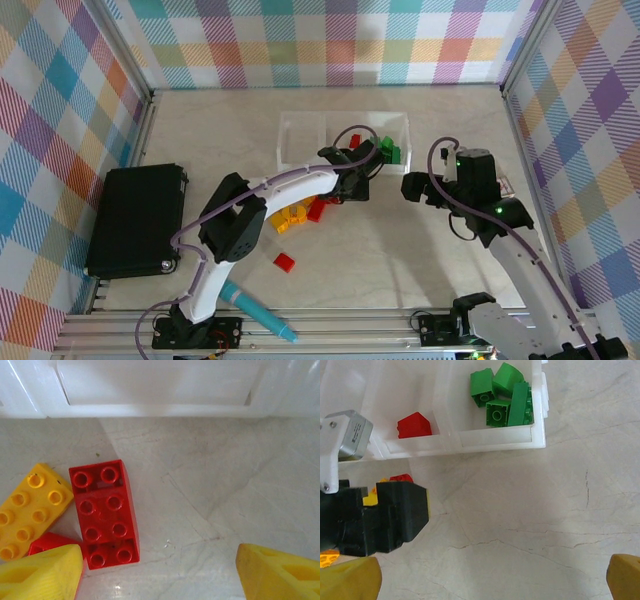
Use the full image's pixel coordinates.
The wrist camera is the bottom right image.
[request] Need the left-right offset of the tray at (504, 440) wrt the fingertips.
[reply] 1.5 centimeters to the right, more or less.
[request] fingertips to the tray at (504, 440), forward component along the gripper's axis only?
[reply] 20.4 centimeters or so.
